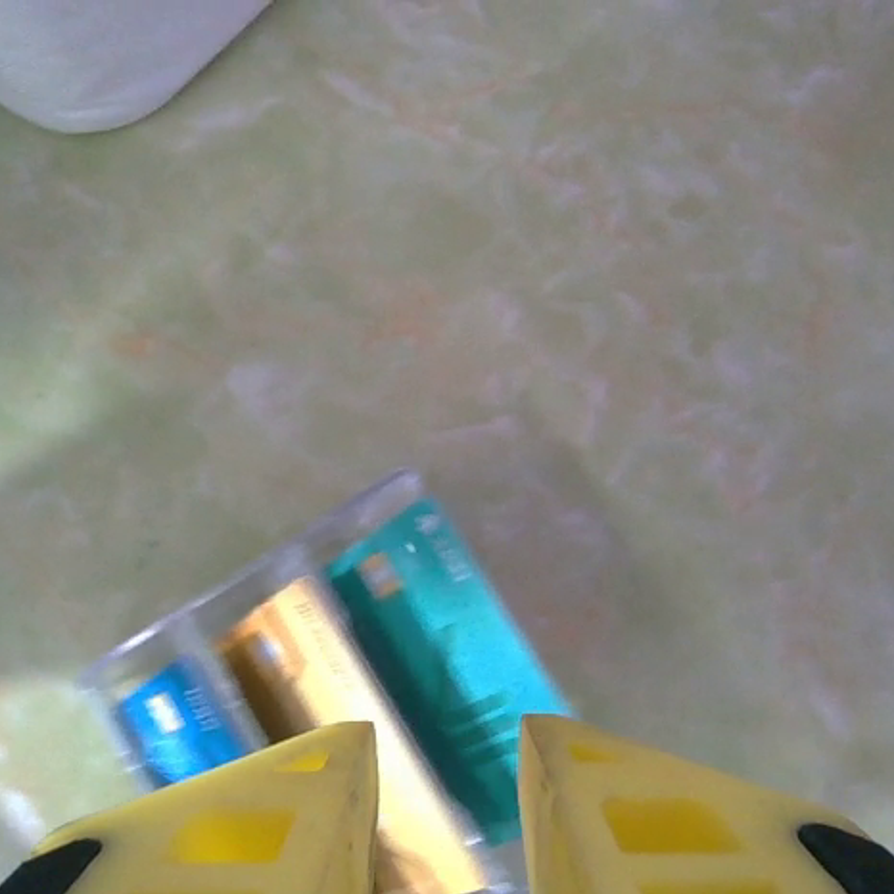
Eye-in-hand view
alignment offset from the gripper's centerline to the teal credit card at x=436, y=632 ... 0.002 m left / 0.046 m down
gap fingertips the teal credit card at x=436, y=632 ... 0.095 m
